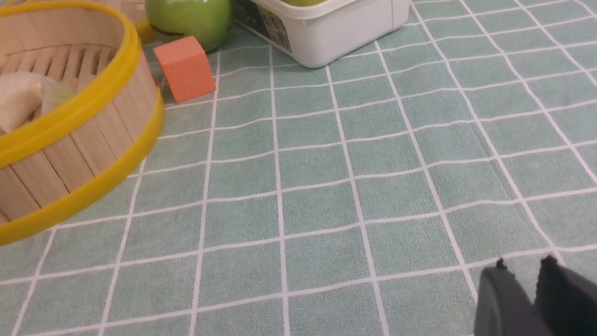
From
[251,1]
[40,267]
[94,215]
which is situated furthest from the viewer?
[251,1]

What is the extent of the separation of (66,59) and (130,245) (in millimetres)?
219

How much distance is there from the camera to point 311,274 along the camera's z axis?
0.269 meters

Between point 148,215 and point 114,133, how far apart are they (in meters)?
0.062

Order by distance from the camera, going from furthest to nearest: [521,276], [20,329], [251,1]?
[251,1] → [20,329] → [521,276]

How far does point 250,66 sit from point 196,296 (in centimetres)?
24.2

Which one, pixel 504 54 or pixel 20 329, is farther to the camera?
pixel 504 54

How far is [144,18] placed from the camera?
499 millimetres

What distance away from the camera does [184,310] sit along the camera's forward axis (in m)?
0.265

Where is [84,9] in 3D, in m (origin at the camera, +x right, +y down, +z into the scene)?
(-0.179, -0.132, 0.431)

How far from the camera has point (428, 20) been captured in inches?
18.60

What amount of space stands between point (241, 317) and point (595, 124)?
0.867 feet

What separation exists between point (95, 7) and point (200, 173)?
0.183 m

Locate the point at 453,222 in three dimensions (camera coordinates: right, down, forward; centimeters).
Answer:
(9.0, 3.2, 28.2)

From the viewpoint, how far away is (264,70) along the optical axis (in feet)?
1.447

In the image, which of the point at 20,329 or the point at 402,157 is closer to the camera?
the point at 20,329

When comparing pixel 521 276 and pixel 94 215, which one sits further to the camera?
pixel 94 215

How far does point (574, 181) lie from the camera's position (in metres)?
0.291

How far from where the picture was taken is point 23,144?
29.4 centimetres

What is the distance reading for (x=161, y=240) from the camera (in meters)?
0.305

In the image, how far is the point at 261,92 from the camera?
1.363ft

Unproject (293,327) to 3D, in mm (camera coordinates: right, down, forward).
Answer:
(-3, 80, 247)
